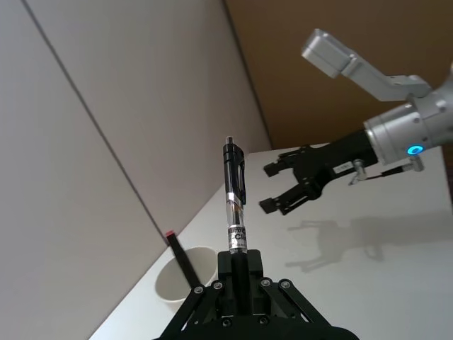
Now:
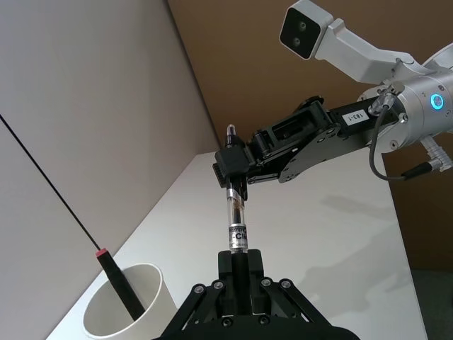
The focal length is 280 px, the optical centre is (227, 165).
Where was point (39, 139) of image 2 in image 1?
[119, 135]
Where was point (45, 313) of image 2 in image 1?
[120, 281]
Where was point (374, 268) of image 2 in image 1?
[423, 272]
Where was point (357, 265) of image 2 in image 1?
[405, 268]
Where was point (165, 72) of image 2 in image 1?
[224, 75]
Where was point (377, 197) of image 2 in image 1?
[434, 202]
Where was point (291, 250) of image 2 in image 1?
[339, 248]
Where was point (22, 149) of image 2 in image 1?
[107, 144]
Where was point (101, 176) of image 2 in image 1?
[166, 169]
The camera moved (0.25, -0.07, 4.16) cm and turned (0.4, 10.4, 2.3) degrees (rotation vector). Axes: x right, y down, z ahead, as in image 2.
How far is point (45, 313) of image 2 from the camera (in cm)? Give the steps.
In image 1: (120, 281)
Lens distortion: small
Corrected for the turn = (120, 281) rotated by (-0.4, -10.4, -2.3) degrees = (62, 300)
Shift in x = 62 − 45 = 17 px
Pixels from centre = 62 − 227 = -165 px
Depth = (focal length × move right − pixels from centre × move ahead) ÷ shift = (280 × 0.25 − (-165) × 4.16) ÷ 17 = (70 − (-686.4)) ÷ 17 = 756.4 ÷ 17 = 44.5 cm
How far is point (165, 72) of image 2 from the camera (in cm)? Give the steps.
In image 1: (224, 75)
Lens distortion: small
Corrected for the turn = (224, 75) rotated by (-0.4, -10.4, -2.3) degrees = (169, 77)
Shift in y = 77 − 72 = 5 px, too small to triangulate
Depth by eye ≈ 74.9 cm
